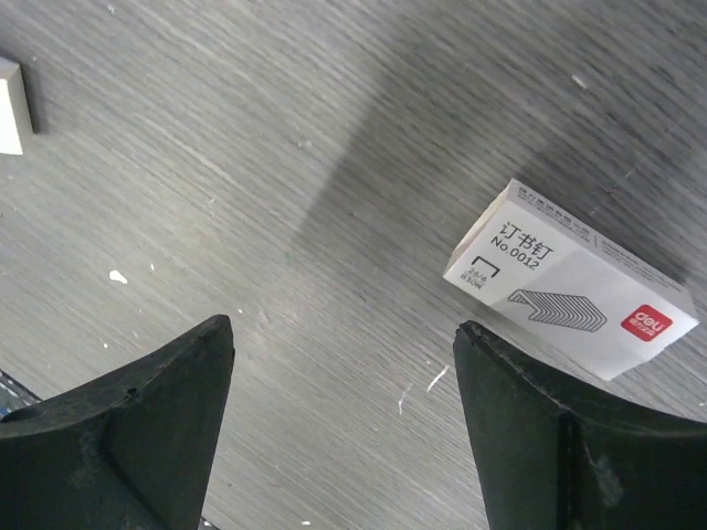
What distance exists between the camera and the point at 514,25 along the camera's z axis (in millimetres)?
109

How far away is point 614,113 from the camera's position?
110mm

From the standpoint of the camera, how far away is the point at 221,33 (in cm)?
13.7

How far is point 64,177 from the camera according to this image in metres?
0.20

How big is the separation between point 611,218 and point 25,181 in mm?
231

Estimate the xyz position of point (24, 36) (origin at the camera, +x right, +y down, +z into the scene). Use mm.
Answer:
(-115, -80, 165)

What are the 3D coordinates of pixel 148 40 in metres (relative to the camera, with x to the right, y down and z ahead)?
(-0.063, -0.069, 0.147)

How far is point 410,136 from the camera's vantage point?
132mm

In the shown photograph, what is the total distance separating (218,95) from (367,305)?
0.281 feet

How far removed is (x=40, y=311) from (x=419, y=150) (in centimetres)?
25.0

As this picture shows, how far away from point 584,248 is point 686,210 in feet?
0.09

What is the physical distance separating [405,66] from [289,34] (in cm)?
3.3

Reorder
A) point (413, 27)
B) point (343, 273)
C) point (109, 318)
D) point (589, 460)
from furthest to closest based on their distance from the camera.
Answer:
point (109, 318), point (343, 273), point (413, 27), point (589, 460)

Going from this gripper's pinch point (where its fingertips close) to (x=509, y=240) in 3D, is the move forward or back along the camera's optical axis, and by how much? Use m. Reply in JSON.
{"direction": "back", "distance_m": 0.031}

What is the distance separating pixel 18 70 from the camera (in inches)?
6.66

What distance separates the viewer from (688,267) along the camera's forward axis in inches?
4.82

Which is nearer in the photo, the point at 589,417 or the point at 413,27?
the point at 589,417

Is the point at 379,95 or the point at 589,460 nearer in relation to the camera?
the point at 589,460

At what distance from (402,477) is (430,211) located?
0.465ft

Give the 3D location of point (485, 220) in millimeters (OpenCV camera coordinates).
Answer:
(33, -11, 121)

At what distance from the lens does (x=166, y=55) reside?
14.8 centimetres

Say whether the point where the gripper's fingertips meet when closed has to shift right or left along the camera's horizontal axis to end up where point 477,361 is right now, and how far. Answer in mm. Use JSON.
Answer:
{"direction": "right", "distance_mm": 35}

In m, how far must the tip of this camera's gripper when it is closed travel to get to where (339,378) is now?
0.06

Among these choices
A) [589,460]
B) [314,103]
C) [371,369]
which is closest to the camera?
[589,460]

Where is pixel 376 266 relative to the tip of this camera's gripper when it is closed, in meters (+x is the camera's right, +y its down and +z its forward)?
(0.011, -0.019, 0.012)

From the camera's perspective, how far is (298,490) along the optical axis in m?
0.27
